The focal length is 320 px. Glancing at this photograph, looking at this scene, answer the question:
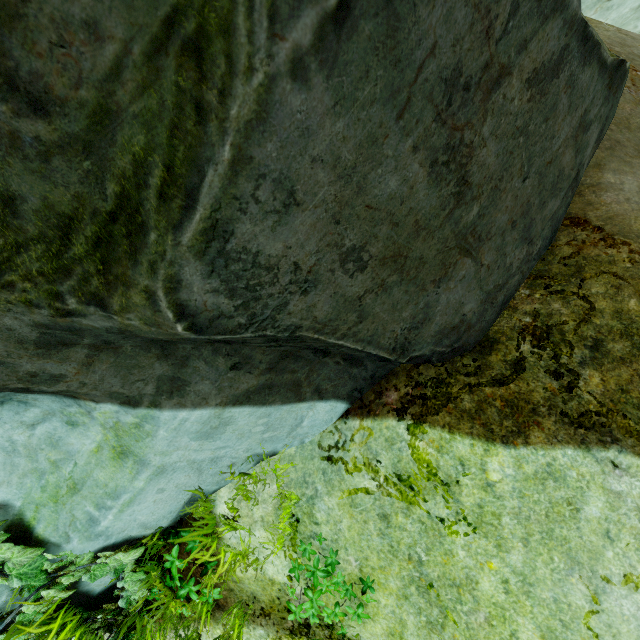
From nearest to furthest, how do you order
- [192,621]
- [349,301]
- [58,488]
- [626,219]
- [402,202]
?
[402,202], [349,301], [58,488], [192,621], [626,219]

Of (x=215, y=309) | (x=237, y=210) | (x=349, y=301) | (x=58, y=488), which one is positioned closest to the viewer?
(x=237, y=210)

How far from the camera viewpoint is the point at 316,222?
3.57 ft

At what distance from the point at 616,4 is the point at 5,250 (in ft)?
30.9

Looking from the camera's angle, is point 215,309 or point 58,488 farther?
point 58,488

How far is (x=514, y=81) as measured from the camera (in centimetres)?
120

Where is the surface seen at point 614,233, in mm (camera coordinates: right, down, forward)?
(2184, -641, 2373)

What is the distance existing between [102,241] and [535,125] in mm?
1808

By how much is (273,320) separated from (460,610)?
218 cm

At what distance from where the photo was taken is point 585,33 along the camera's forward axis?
1338 mm

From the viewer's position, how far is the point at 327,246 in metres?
1.17

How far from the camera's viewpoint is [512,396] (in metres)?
2.08

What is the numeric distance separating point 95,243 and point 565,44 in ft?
6.28

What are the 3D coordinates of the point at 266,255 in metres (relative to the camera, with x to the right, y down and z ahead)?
(-0.18, -0.22, 1.08)

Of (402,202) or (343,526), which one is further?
(343,526)

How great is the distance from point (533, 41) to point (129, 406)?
92.8 inches

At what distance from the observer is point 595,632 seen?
1.79 metres

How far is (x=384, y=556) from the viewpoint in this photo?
2.09m

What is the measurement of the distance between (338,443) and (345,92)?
6.89ft

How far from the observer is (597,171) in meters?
2.64

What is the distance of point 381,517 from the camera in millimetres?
2111

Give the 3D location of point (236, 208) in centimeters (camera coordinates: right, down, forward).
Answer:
(-25, -33, 96)
